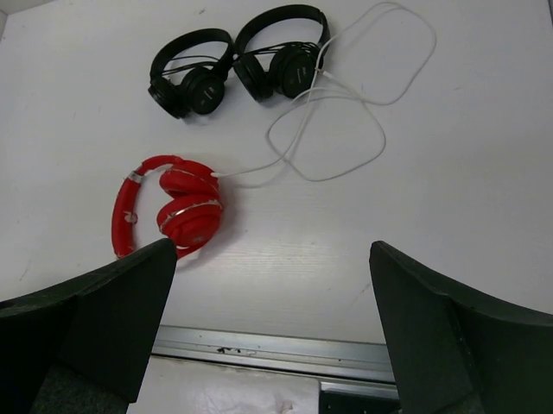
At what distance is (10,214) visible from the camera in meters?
0.646

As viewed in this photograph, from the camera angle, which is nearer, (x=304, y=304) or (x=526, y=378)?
(x=526, y=378)

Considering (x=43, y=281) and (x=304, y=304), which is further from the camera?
(x=43, y=281)

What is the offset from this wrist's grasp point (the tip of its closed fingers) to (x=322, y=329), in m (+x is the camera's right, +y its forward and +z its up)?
(0.053, 0.267, -0.136)

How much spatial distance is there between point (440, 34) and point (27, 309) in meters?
0.539

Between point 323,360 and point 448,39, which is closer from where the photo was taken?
point 323,360

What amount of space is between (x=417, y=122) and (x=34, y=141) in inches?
28.29

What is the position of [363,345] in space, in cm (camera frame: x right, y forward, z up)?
(9.3, 39.8, -16.6)

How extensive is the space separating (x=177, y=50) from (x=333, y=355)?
55.4cm

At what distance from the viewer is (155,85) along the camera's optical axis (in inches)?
20.50

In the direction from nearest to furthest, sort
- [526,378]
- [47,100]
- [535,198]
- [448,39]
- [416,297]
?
1. [526,378]
2. [416,297]
3. [535,198]
4. [448,39]
5. [47,100]

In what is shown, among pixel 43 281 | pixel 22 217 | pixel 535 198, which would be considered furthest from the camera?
pixel 22 217

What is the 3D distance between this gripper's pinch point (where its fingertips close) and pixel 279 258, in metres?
0.311

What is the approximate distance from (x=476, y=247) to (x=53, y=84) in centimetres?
83.1

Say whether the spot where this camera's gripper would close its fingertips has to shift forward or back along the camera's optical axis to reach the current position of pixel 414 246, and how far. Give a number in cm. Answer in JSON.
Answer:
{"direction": "forward", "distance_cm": 25.7}

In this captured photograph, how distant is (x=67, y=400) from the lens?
79 mm

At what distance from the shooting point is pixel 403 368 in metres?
0.107

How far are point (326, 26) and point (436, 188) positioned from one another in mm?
282

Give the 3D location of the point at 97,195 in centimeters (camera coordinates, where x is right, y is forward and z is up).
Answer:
(-32.6, 58.8, 1.6)

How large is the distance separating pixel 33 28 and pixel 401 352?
3.358ft

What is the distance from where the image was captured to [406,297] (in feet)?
0.343

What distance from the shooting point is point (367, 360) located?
393 mm

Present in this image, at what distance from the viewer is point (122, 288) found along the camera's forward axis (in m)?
0.102

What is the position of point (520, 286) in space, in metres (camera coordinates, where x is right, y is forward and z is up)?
(0.255, 0.362, -0.089)

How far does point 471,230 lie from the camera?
390mm

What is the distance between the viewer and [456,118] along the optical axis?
427 millimetres

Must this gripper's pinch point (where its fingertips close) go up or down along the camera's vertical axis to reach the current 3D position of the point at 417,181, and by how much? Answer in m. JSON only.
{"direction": "up", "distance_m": 0.048}
